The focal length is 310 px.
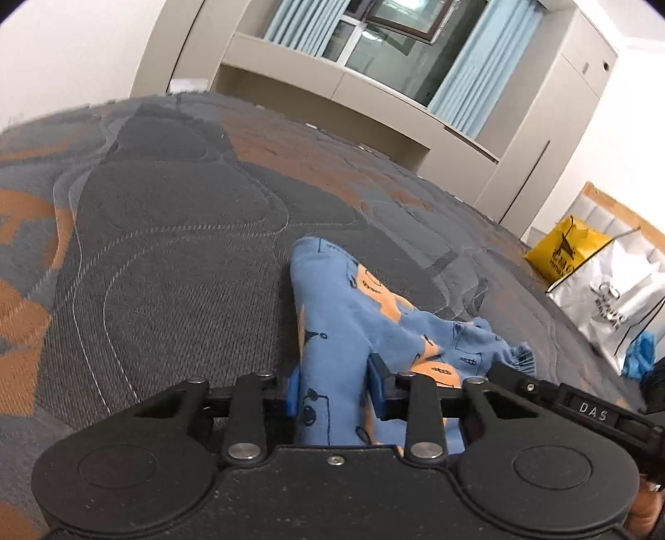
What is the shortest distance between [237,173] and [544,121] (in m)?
2.157

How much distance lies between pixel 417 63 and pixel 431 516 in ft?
9.427

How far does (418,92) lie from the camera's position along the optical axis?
217.2 cm

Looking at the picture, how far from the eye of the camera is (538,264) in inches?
38.49

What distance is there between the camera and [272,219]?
329mm

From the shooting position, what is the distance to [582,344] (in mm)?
565

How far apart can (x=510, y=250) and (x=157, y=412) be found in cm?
116.2

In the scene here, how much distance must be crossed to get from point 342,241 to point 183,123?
42.8cm

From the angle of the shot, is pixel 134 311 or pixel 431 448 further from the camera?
pixel 134 311

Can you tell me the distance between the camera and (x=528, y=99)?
1.536 meters

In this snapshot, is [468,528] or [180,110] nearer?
[468,528]

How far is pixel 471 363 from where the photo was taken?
0.699ft

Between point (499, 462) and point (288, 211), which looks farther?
point (288, 211)

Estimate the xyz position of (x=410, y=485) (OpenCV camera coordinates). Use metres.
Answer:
(0.014, 0.040, 0.051)

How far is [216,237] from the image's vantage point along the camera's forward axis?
25.2cm

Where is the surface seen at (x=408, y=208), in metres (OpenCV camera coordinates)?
(0.157, -0.172, 0.673)

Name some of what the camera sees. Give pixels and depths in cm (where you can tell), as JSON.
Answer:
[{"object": "silvery white bag", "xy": [614, 299]}, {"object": "yellow bag", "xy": [560, 253], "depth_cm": 83.4}]

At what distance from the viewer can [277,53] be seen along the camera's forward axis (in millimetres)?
1329
